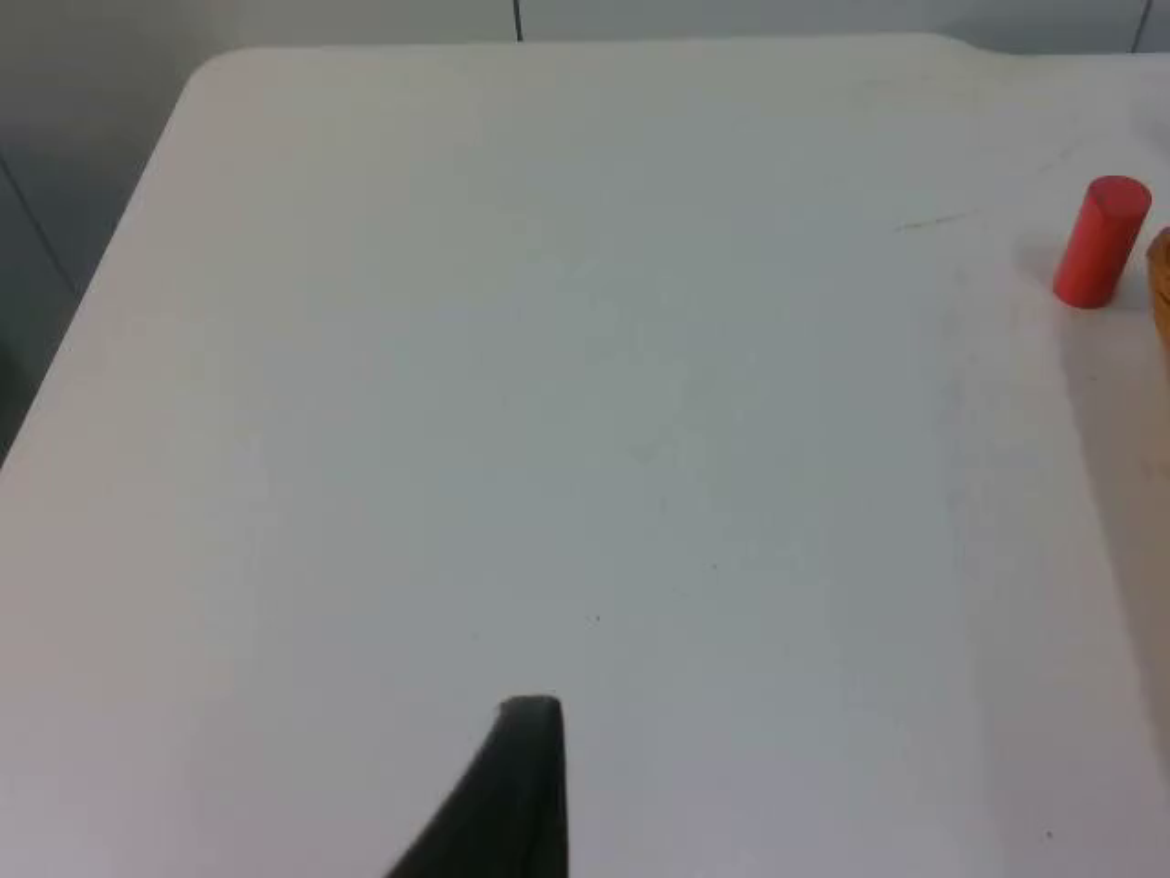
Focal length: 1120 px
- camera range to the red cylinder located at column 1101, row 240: 54.6 cm
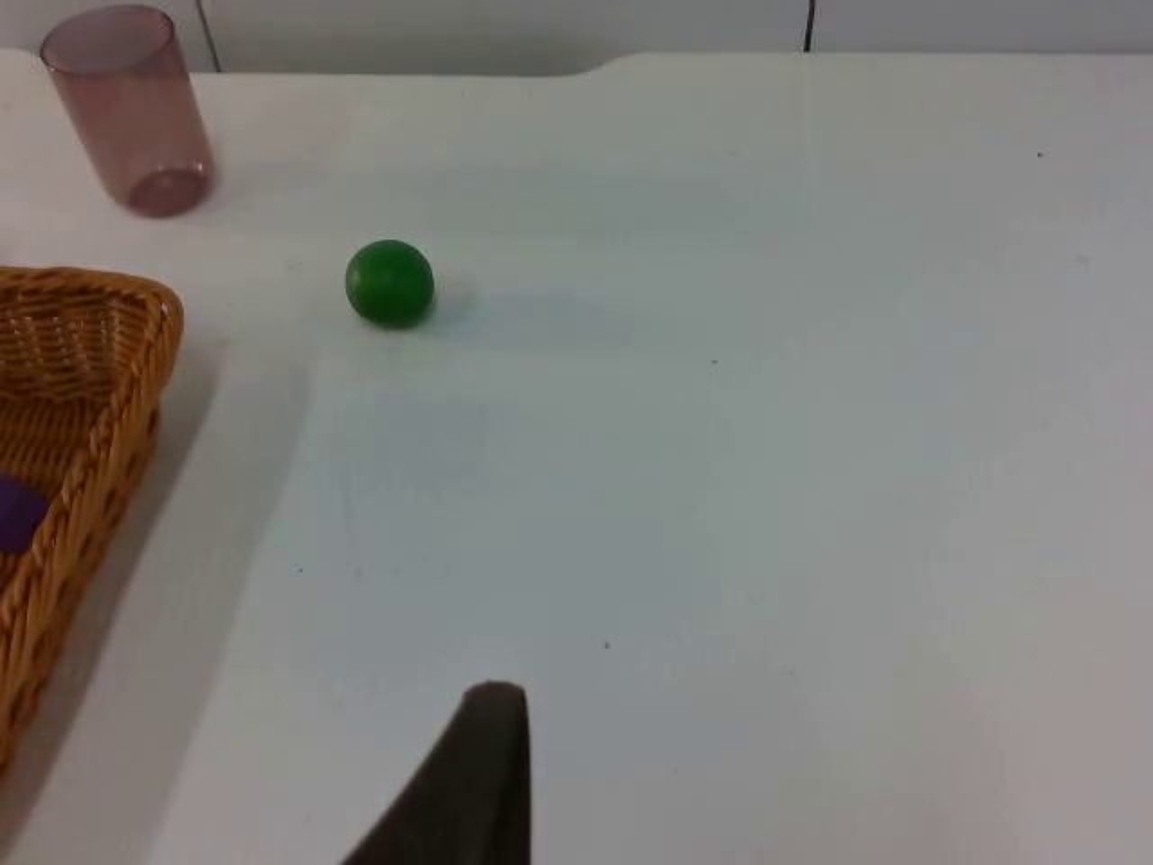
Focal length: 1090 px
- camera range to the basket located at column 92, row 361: 53.4 cm
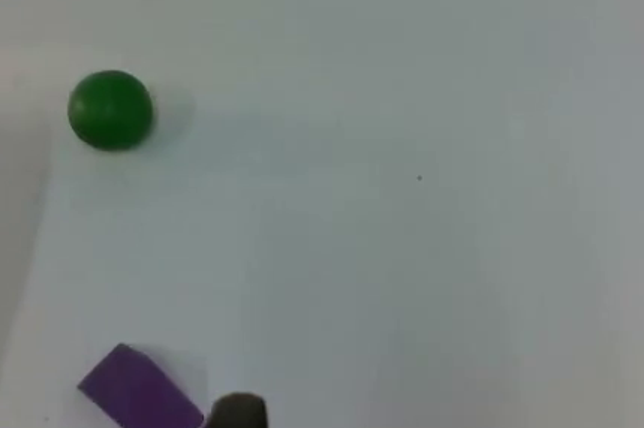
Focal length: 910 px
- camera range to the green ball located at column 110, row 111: 48.8 cm
